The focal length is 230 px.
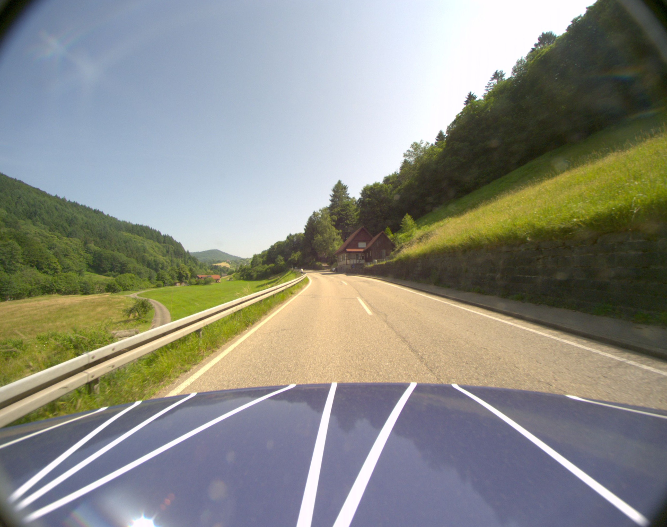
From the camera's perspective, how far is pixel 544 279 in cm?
726

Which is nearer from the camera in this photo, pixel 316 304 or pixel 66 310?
pixel 316 304

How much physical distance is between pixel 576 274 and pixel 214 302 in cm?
7204

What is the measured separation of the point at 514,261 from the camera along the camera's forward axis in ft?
28.3

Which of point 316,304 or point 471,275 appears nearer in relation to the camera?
point 316,304

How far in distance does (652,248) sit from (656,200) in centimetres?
107

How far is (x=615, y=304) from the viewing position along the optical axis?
211 inches

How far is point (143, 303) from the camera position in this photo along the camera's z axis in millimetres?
50179

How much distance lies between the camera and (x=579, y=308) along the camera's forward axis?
20.1ft

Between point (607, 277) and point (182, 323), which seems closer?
point (607, 277)

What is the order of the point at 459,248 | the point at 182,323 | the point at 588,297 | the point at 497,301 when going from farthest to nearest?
1. the point at 182,323
2. the point at 459,248
3. the point at 497,301
4. the point at 588,297

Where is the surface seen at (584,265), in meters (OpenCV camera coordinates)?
(6.59, -0.02, 6.18)

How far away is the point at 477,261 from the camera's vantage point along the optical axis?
10.8 metres

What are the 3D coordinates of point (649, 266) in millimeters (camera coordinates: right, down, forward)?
(6511, 5, 4847)

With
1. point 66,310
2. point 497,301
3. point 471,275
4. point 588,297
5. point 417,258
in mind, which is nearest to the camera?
point 588,297

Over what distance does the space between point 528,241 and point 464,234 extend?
576 cm

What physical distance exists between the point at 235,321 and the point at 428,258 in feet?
46.0

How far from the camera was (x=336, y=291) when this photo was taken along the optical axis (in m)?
14.9

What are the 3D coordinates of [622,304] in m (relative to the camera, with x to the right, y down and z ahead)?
(6.44, 0.86, 5.24)

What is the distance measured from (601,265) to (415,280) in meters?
12.4

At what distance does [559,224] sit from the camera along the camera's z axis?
707 cm

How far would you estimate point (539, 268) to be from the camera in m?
7.47

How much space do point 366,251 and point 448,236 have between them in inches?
990
